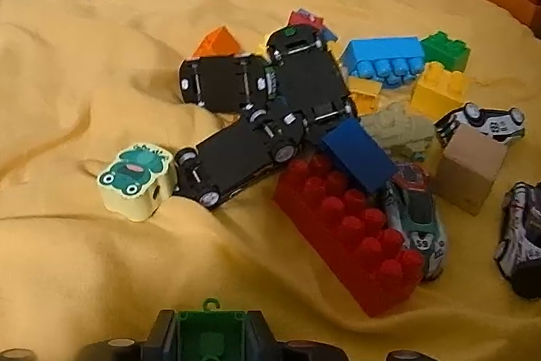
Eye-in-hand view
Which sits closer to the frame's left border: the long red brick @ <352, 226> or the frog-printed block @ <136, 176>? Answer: The frog-printed block
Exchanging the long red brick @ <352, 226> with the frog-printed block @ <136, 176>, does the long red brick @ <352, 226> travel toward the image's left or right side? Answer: Left
